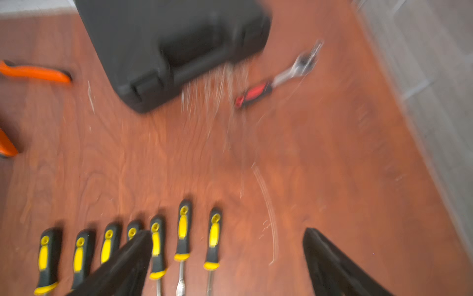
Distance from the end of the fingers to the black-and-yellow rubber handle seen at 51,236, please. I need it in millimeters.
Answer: Around 241 millimetres, I'd say.
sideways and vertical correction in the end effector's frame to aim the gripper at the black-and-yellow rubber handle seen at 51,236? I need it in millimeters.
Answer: Move the gripper 214 millimetres left and 90 millimetres down.
